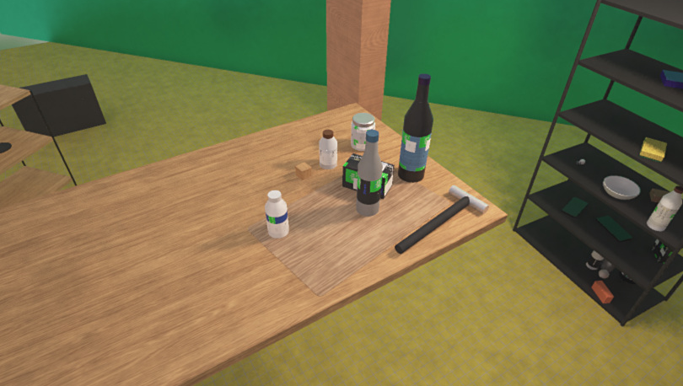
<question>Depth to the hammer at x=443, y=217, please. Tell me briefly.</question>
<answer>It's roughly 1.087 m from the lens.</answer>
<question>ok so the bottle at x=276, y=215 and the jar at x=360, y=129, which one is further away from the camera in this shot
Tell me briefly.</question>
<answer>The jar is the more distant one.</answer>
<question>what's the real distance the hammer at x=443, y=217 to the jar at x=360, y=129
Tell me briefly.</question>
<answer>~0.381 m</answer>
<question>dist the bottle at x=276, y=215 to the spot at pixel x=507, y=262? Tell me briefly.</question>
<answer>I'd say 1.573 m.</answer>
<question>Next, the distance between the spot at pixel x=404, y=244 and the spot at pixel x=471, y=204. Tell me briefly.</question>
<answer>Best guess: 0.249 m.</answer>
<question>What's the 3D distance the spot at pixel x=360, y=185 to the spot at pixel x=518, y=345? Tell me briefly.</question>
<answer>My estimate is 1.235 m.</answer>
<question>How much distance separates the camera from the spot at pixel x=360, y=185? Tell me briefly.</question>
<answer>Maybe 1.070 m.</answer>
